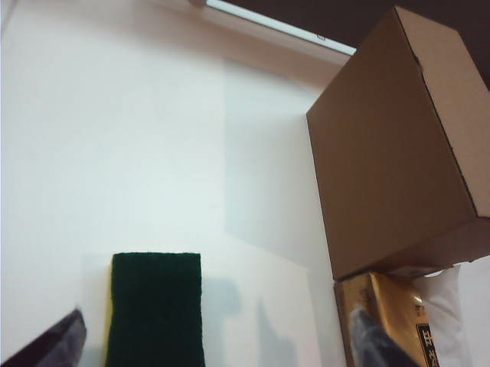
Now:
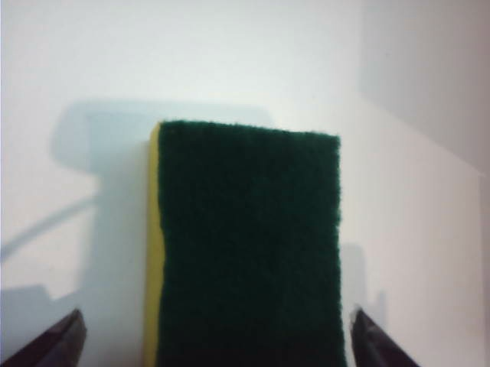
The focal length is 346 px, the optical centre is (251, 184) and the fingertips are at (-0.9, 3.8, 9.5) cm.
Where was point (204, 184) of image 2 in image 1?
[132, 278]
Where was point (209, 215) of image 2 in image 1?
[134, 292]
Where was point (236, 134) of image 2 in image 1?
[147, 256]
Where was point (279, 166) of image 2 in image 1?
[169, 268]
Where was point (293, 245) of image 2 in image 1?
[176, 305]
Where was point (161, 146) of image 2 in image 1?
[113, 263]
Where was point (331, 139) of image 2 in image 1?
[196, 255]
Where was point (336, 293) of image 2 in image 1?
[199, 329]
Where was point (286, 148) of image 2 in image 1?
[173, 260]
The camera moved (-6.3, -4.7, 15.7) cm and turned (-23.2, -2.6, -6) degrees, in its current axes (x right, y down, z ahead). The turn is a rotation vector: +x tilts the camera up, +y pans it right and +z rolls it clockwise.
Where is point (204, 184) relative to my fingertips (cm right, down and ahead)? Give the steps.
Match in image 1: (132, 278)
Lens distortion: small
Without the rotation = (132, 278) rotated by (23.2, 2.6, 6) degrees = (150, 124)
Disparity in y = 124 - 184 = -60 px
Pixels from centre = 124 - 184 = -60 px
Depth = (focal length · move down - pixels from centre · move ahead) / disparity = (346 · (-4.7) - (-60) · 15.7) / (-60) = (-1626.2 - (-942)) / (-60) = -684.2 / (-60) = 11.4 cm
Right of the camera = (x - centre x) · depth / focal length = (204 - 251) · 11.4 / 346 = -1.5 cm
Down from the camera = (y - centre y) · depth / focal length = (184 - 184) · 11.4 / 346 = 0.0 cm
Offset = (right, down, depth) - fingertips = (-1.5, 0.0, 11.4) - (-0.9, 3.8, 9.5) = (-0.6, -3.8, 1.9) cm
Would closing now pinch that exact spot? no
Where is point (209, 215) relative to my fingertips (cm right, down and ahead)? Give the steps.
Match in image 1: (134, 292)
Lens distortion: small
Without the rotation = (134, 292) rotated by (23.2, 2.6, 6) degrees = (152, 137)
Disparity in y = 137 - 215 = -78 px
Pixels from centre = 137 - 184 = -47 px
Depth = (focal length · move down - pixels from centre · move ahead) / disparity = (346 · (-4.7) - (-47) · 15.7) / (-78) = (-1626.2 - (-737.9)) / (-78) = -888.3 / (-78) = 11.4 cm
Right of the camera = (x - centre x) · depth / focal length = (209 - 251) · 11.4 / 346 = -1.4 cm
Down from the camera = (y - centre y) · depth / focal length = (215 - 184) · 11.4 / 346 = 1.0 cm
Offset = (right, down, depth) - fingertips = (-1.4, 1.0, 11.4) - (-0.9, 3.8, 9.5) = (-0.5, -2.8, 1.9) cm
Would closing now pinch that exact spot? no
